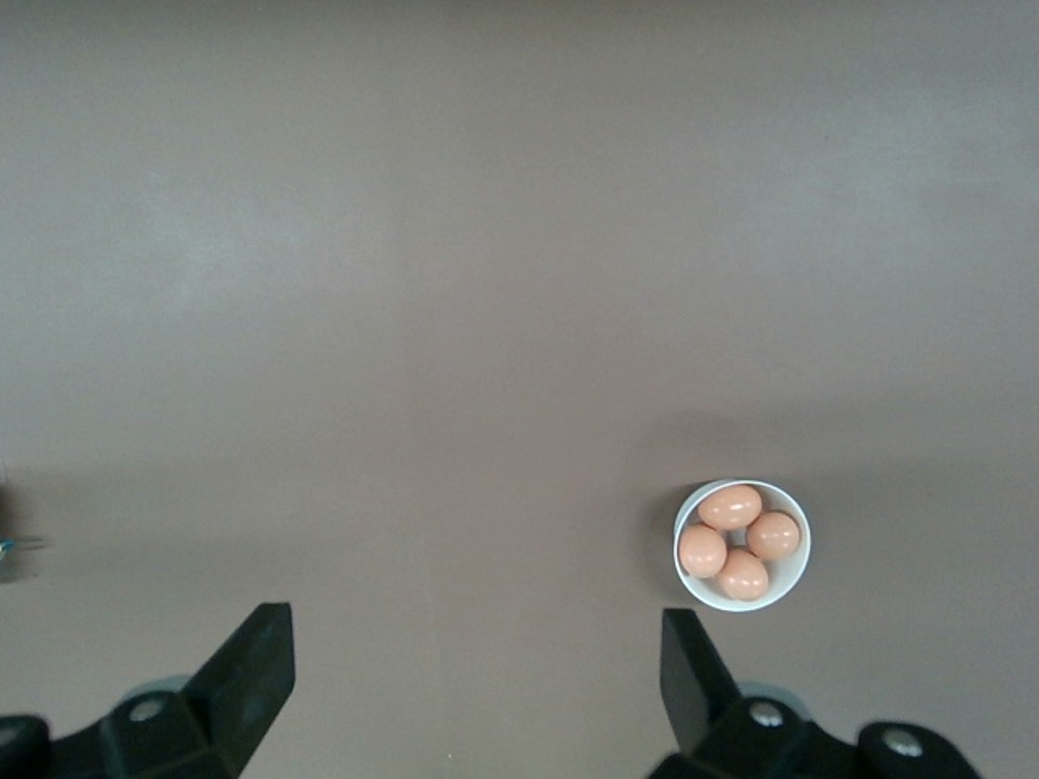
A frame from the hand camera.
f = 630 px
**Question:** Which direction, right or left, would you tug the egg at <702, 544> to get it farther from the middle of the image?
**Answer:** right

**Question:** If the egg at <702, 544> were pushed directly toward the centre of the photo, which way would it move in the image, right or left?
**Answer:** left

